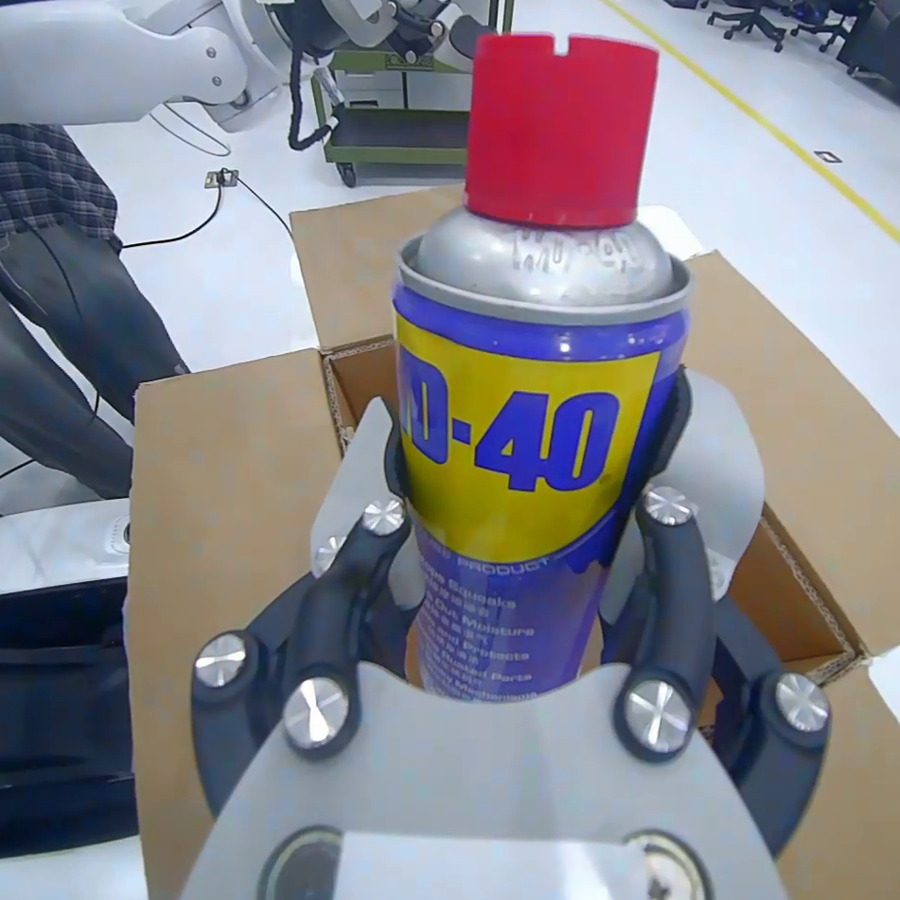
the cardboard box at (860, 550) compared to the red cap, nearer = the red cap
estimated width of the red cap = 0.031 meters
the spray can at (541, 310) ↔ the cardboard box at (860, 550) distance = 0.297 meters
